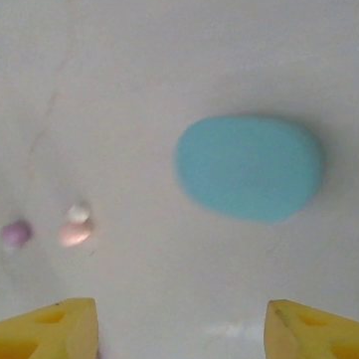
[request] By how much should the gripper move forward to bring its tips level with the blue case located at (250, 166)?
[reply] 0.069 metres along the approach axis.
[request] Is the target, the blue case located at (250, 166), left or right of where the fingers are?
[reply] Easy: right.
